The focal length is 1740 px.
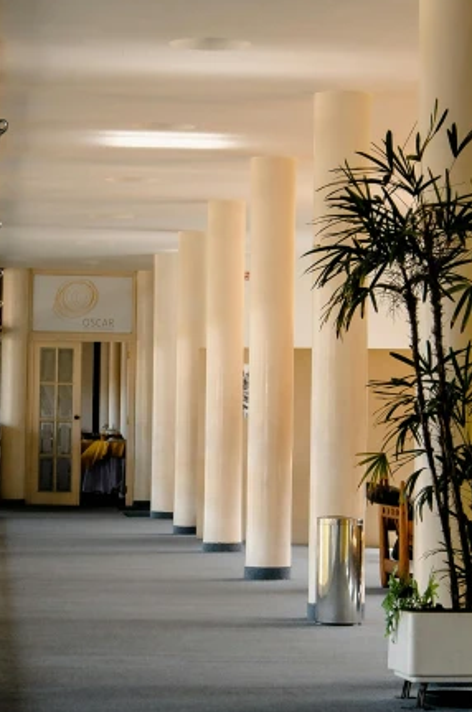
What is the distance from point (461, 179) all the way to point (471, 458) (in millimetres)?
1405

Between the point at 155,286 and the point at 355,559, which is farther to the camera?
the point at 155,286

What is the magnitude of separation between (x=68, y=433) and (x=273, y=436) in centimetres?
1156

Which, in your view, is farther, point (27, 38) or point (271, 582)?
point (271, 582)

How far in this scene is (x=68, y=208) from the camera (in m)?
18.2

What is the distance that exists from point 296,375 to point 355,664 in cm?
1168

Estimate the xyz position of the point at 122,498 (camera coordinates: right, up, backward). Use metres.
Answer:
(-1.72, -2.16, -26.53)

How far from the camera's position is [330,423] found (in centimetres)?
1112

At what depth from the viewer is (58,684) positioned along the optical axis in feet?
26.5

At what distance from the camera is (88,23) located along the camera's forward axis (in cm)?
945

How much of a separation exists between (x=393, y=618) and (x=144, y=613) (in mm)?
3747

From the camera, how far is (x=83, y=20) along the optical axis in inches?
369

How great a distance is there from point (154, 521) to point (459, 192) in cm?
1417

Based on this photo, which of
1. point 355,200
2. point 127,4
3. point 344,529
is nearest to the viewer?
point 355,200

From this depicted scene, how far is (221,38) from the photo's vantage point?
9944 millimetres

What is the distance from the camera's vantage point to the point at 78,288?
996 inches

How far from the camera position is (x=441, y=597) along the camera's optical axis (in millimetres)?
8270

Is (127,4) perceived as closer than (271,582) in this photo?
Yes

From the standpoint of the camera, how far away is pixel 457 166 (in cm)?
822

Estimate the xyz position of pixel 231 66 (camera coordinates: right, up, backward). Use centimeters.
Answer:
(-3, 177, -1066)

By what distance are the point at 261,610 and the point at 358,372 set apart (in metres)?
1.82

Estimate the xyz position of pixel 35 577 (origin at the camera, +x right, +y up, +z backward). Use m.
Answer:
(-1.58, -1.74, -13.70)

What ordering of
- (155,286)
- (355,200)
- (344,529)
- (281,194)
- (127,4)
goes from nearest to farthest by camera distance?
(355,200)
(127,4)
(344,529)
(281,194)
(155,286)
